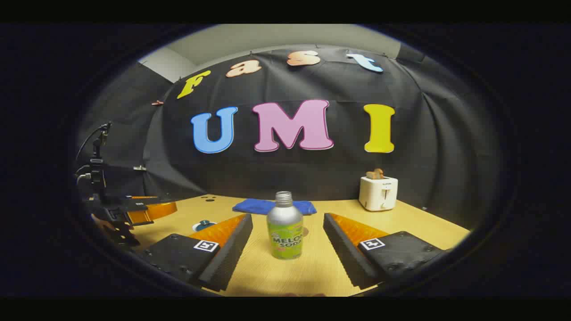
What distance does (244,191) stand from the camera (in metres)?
0.69

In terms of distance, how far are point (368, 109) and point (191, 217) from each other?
98.0 centimetres

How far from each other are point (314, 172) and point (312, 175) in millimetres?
18

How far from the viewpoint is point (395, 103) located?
52.2 cm

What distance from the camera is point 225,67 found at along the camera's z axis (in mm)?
637

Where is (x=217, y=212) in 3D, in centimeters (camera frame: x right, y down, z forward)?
(-31.2, 25.1, 55.8)

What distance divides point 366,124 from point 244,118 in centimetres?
58.3

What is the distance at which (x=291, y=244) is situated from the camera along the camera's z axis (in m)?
0.22

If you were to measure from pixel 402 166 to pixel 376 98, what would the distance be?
0.42 metres

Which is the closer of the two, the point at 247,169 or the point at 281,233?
the point at 281,233

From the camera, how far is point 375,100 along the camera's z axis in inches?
21.54

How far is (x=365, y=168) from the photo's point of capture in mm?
596

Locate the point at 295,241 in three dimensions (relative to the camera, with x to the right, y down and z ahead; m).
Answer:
(0.016, 0.159, 0.223)

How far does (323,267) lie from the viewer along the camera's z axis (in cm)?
20.6

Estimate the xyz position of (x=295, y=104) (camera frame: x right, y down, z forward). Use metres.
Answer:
(0.041, -0.315, 0.603)

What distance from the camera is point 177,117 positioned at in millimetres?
615

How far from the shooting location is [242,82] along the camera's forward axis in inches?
24.88

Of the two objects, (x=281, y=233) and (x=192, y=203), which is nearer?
(x=281, y=233)

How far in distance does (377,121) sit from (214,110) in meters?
0.83

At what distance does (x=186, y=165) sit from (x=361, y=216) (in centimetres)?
88.5
